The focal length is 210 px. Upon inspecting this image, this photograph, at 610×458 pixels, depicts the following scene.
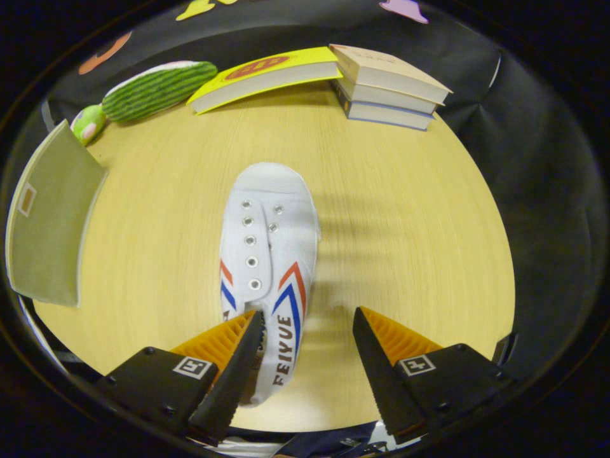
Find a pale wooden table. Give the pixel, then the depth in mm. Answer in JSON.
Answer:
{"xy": [401, 254], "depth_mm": 194}

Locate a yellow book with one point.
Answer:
(262, 76)

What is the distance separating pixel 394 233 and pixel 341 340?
13.4cm

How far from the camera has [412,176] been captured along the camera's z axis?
0.789 feet

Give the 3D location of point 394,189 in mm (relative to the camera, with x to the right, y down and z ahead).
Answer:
(108, -56, 228)

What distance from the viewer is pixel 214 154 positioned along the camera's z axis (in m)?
0.239

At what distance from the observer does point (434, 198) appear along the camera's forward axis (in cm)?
22.9

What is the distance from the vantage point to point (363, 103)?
0.252 metres

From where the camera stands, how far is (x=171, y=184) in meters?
0.217

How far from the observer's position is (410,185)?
23.4cm

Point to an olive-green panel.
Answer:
(52, 222)

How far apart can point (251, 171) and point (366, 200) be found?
0.416ft

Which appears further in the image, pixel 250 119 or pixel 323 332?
pixel 250 119

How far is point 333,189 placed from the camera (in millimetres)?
220

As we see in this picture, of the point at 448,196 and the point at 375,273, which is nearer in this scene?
the point at 375,273

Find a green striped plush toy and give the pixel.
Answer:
(160, 89)

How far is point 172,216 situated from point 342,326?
0.221 metres

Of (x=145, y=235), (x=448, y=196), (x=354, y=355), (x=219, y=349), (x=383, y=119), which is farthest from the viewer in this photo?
(x=383, y=119)

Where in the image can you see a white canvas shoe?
(268,254)

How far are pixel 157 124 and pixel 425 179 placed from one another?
19.58 inches

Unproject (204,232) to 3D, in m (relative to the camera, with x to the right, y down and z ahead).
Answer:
(-0.104, 0.004, 0.194)

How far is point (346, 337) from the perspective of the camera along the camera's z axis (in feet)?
0.516
